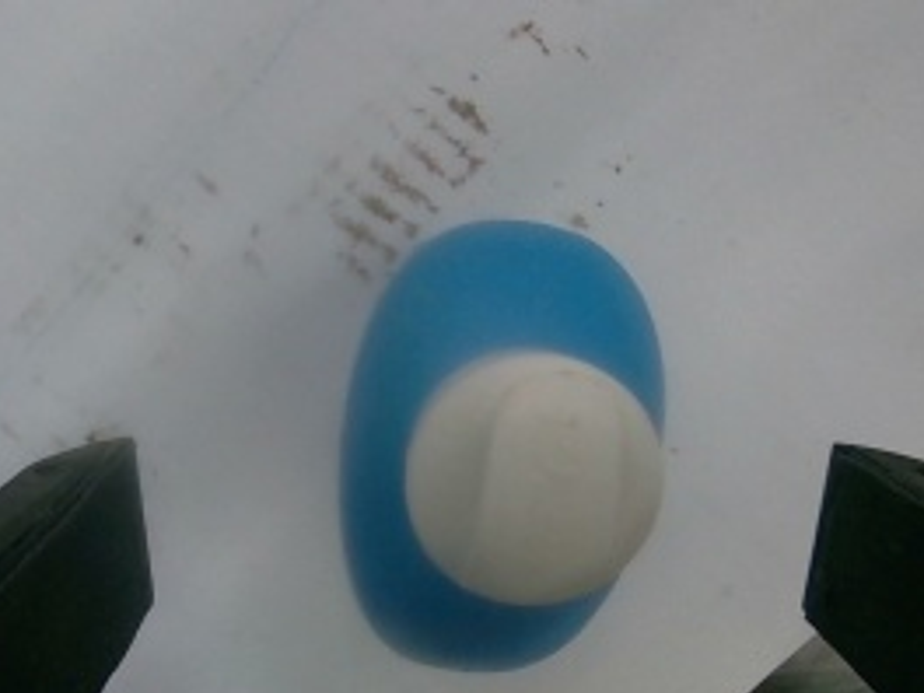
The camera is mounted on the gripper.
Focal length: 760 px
Hey, how wide's the white cap @ (537,446)? I need it in cm. Digits only.
3.0
Estimate the camera's range to the white cap @ (537,446). I need it in cm. Digits only.
8.3
